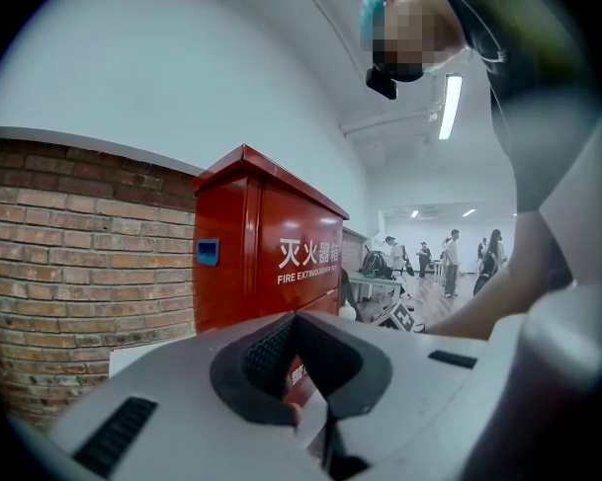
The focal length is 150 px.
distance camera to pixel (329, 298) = 354 mm
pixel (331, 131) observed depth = 1431 mm
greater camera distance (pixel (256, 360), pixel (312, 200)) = pixel (312, 200)
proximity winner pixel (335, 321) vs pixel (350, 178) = pixel (335, 321)
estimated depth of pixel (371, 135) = 2053 mm
